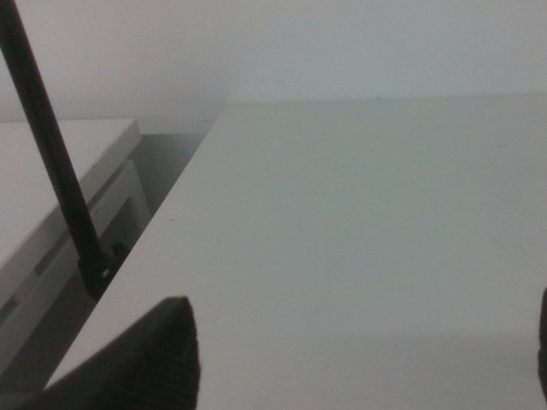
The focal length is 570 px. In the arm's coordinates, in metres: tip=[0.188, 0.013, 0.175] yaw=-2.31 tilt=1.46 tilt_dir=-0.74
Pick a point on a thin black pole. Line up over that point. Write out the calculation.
Thin black pole: pixel (44, 134)
Where the gripper would land: below the picture
Error right in the picture ≈ -0.234 m
Error up in the picture ≈ 0.307 m
Picture right, in the arm's axes = (cos(yaw), sin(yaw)) = (cos(-2.31), sin(-2.31)) = (-0.674, -0.739)
Picture up, in the arm's axes = (-sin(yaw), cos(yaw)) = (0.739, -0.674)
Move = error right × picture right + error up × picture up = -0.234 × (-0.674, -0.739) + 0.307 × (0.739, -0.674) = (0.385, -0.034) m
Goal = tip + move = (0.188, 0.013) + (0.385, -0.034) = (0.573, -0.021) m
Length of the move = √(0.385² + (-0.034)²) = 0.386 m
Lined up before the move (within 0.02 m)? 0.386 ≥ 0.02, so no
